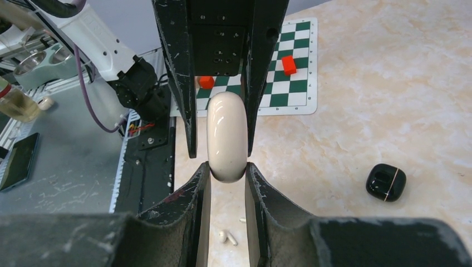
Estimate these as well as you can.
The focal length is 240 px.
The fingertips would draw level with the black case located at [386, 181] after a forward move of eight centimetres.
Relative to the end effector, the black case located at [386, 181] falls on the right.
